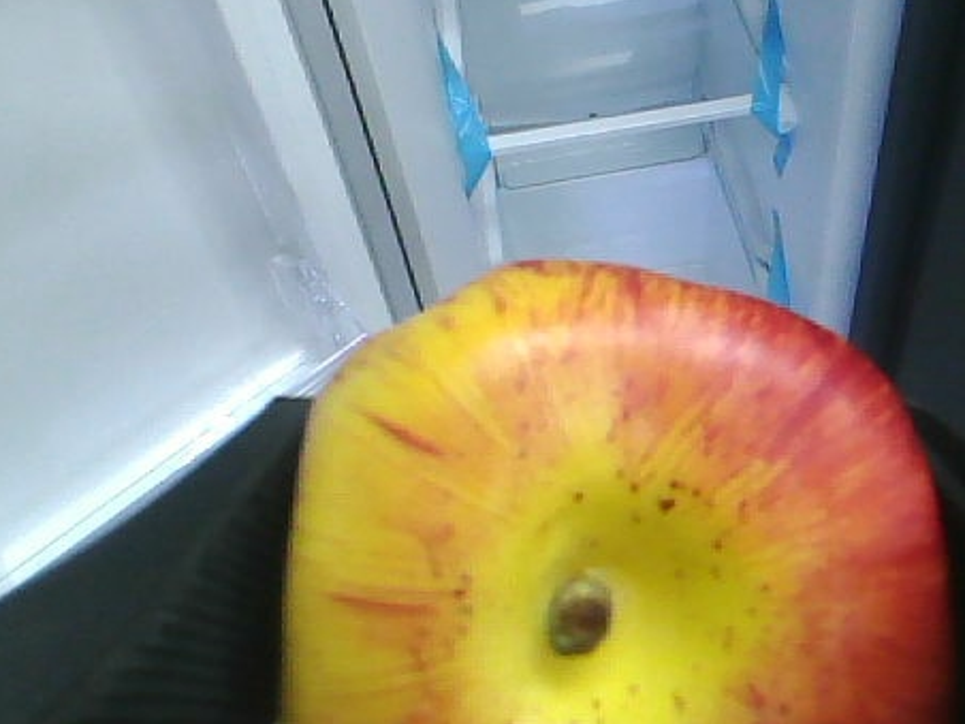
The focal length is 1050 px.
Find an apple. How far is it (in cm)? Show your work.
Position in the image: (618, 509)
Endpoints: (297, 511), (938, 511)
Span in the image = 938 − 297 = 641 px
Physical span ≈ 5.6 cm
Distance = focal length × physical span / span in the image = 1050 × 5.6 / 641 = 9.2 cm
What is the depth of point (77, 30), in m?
0.477
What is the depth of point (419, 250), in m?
0.755
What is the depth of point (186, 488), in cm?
9.5
